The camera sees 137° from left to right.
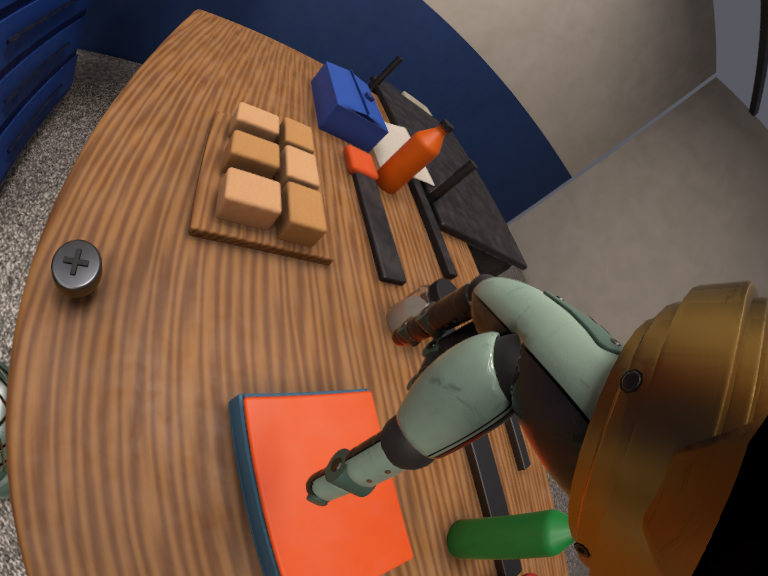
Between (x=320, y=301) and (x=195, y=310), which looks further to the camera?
(x=320, y=301)

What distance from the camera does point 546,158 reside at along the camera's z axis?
3.310 metres

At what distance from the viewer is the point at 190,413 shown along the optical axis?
0.257 meters

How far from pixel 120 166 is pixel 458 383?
47.5 centimetres

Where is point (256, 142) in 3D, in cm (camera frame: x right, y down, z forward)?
(-18.9, -21.5, 41.5)

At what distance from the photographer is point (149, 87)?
38.6 cm

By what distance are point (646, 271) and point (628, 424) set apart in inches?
169.46

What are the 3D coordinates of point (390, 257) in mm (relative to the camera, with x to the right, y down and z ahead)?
(12, -56, 585)

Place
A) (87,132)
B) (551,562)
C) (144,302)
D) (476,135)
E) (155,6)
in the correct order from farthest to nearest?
(476,135) → (155,6) → (87,132) → (551,562) → (144,302)

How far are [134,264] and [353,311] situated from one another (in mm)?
312

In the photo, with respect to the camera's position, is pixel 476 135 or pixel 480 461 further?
pixel 476 135

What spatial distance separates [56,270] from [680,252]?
4.559m

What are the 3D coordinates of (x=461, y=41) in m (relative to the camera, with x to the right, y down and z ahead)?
(0.597, -1.900, 1.910)

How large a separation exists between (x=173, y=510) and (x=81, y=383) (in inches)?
5.63

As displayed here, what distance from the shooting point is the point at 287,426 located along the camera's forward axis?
269 millimetres

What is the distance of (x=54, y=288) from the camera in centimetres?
20.0

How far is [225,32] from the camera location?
64.5 cm

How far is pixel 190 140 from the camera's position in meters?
0.410

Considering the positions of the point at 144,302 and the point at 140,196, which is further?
the point at 140,196

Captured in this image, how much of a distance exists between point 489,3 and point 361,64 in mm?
1106

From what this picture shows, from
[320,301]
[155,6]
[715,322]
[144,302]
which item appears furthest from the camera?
[155,6]

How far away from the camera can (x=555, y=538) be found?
0.261 meters

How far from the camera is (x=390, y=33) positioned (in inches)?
70.26
